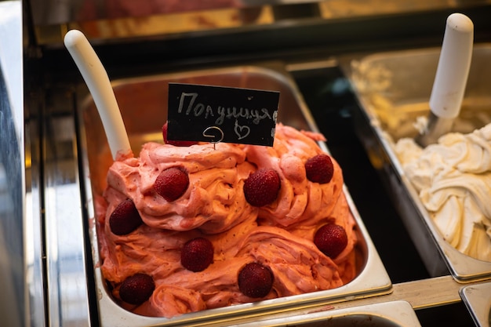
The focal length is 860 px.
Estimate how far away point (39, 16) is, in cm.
74.3
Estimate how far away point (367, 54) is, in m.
0.84
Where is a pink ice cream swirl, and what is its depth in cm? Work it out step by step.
Position in the image: (226, 223)
Opposite edges: (99, 234), (350, 213)
Span in the image = sqrt((350 - 99)^2 + (234 - 213)^2) = 252 px
Real span ≈ 18.4 cm
Distance = focal length * real span / span in the image = 860 * 18.4 / 252 = 62.8 cm
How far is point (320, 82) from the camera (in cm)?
83.2
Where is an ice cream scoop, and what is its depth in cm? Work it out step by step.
Position in the image: (449, 78)
Opposite edges: (432, 143), (465, 16)
Span in the image = sqrt((465 - 432)^2 + (143 - 16)^2) = 131 px
Real span ≈ 10.6 cm
Distance = focal length * real span / span in the image = 860 * 10.6 / 131 = 69.6 cm
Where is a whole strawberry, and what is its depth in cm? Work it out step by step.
Position in the image: (262, 187)
Opposite edges: (249, 203), (275, 171)
Span in the image = sqrt((275 - 249)^2 + (203 - 171)^2) = 41 px
Real span ≈ 3.0 cm
Distance = focal length * real span / span in the image = 860 * 3.0 / 41 = 62.9 cm
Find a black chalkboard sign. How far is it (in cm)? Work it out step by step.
Position in the image: (221, 114)
Opposite edges: (168, 110), (275, 118)
Span in the image = sqrt((275 - 168)^2 + (118 - 110)^2) = 107 px
Real span ≈ 7.7 cm
Distance = focal length * real span / span in the image = 860 * 7.7 / 107 = 61.9 cm
